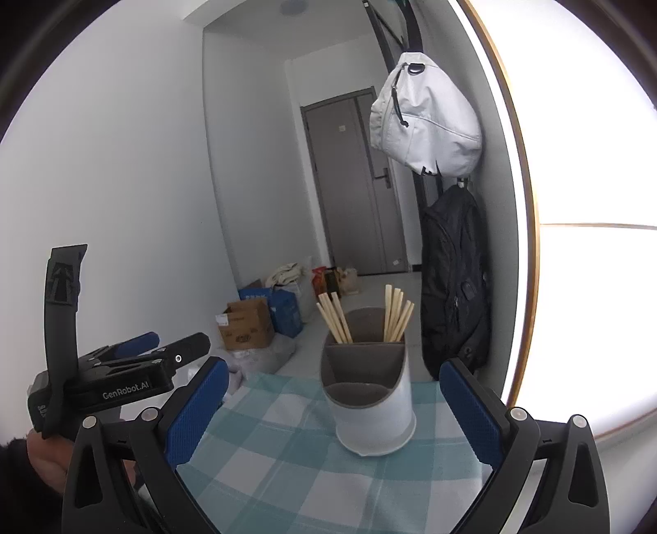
Q: depth from camera for the surface at 403,100
A: Along the camera's viewing axis, the surface at 403,100 is 34.0cm out.
Q: Tell me if the surface at 346,122 is nearer to the camera than 400cm. Yes or no?
A: Yes.
Q: In three-dimensional space, how far apart are the surface at 469,148 and the surface at 346,122?
A: Going straight from the surface at 469,148 to the surface at 346,122 covers 239.8cm.
